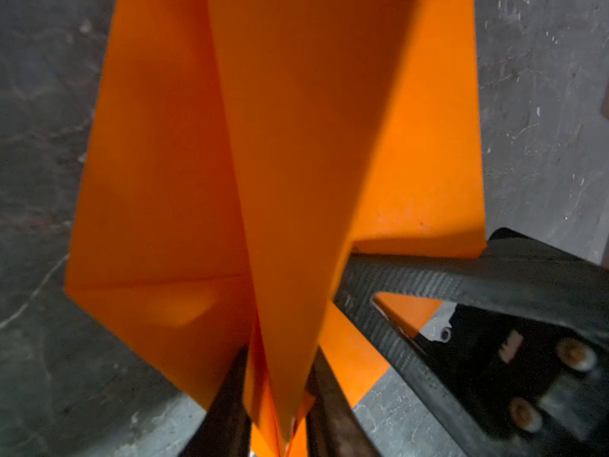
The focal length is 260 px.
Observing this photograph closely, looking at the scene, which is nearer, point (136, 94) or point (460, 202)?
point (136, 94)

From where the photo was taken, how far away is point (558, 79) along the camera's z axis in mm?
226

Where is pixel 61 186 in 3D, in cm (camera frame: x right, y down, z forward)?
(-5.9, -1.0, 5.6)

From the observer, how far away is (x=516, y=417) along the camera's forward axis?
8.3 cm

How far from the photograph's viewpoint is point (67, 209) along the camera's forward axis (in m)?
0.057

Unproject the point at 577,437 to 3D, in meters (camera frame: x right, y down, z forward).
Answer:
(0.070, 0.050, 0.076)

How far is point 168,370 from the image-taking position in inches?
3.10

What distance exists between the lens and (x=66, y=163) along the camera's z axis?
0.181 ft

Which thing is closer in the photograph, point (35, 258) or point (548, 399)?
point (35, 258)

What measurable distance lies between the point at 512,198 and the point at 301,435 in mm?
239

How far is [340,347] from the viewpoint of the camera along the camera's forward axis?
95 mm

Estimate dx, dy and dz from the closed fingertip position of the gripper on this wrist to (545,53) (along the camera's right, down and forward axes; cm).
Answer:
(18.5, -16.6, 10.3)

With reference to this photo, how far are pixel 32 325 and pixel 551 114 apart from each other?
0.346m

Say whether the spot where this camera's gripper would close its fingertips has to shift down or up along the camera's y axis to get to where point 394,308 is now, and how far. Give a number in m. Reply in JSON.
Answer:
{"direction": "up", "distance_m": 0.022}

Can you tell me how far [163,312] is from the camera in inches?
2.91

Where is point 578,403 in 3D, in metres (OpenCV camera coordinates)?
(0.069, 0.042, 0.075)

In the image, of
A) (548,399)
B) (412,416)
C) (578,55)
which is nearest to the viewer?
(548,399)

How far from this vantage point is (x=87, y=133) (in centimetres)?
5.6

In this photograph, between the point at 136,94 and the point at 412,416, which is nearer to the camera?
the point at 136,94

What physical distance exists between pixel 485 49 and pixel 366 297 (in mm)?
155

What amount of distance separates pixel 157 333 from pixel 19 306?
3.3 centimetres

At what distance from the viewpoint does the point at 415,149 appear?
0.079 meters

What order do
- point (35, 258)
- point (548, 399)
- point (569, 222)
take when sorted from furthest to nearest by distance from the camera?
point (569, 222) → point (548, 399) → point (35, 258)

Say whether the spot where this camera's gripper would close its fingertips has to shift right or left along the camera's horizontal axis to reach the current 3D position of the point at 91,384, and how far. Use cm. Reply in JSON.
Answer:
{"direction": "left", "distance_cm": 5.2}

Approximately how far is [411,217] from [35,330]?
0.108 meters

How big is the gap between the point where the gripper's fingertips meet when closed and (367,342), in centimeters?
3.4

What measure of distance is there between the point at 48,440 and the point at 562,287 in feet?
0.471
